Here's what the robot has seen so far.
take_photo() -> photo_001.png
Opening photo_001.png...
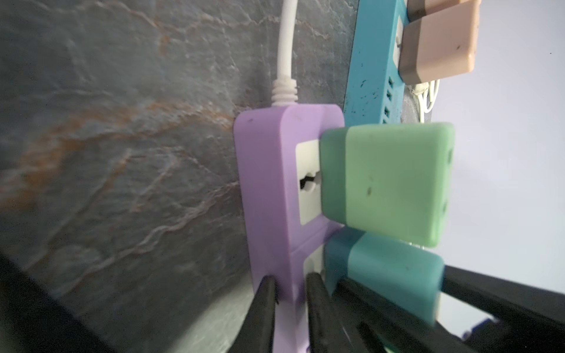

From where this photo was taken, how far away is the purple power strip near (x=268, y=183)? approximately 83 millimeters
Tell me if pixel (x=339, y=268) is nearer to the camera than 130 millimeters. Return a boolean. true
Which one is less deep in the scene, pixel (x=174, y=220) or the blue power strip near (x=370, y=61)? pixel (x=174, y=220)
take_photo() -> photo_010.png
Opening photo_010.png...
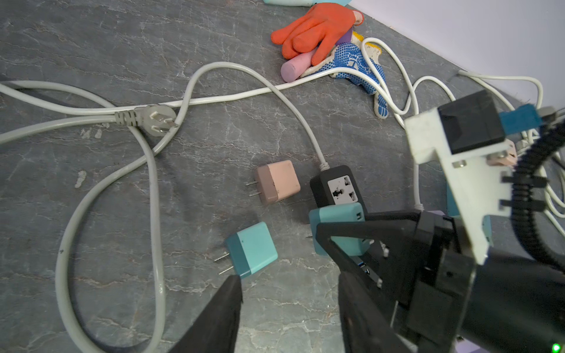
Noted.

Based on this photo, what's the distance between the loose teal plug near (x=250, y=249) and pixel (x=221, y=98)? approximately 186 millimeters
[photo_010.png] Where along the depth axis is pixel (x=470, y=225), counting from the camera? approximately 117 millimeters
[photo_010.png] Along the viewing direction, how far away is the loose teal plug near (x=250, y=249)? approximately 204 millimeters
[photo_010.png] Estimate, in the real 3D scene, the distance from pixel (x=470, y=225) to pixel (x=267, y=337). approximately 206 millimeters
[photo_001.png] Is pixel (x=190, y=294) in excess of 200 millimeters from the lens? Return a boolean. false
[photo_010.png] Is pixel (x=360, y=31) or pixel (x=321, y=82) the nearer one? pixel (x=321, y=82)
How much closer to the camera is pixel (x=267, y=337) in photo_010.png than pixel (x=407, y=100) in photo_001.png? 96 millimeters
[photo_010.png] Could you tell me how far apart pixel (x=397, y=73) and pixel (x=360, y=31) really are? approximately 115 millimeters
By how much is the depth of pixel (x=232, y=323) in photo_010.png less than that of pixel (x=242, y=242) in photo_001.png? 20 millimeters
